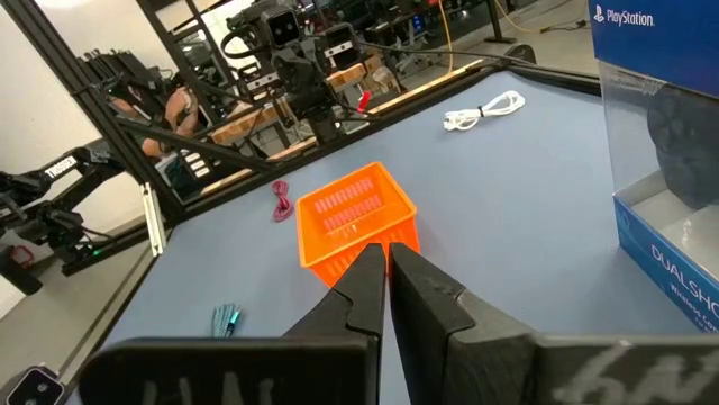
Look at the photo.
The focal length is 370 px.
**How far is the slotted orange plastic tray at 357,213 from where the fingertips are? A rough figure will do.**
0.34 metres in a straight line.

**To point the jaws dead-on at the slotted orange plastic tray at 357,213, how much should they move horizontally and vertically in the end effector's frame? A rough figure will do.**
You'd move 0.01 metres left and 0.12 metres down.

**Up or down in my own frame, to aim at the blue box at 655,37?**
Nudge it up.

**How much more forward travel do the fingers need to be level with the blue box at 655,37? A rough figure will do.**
0.07 metres ahead.

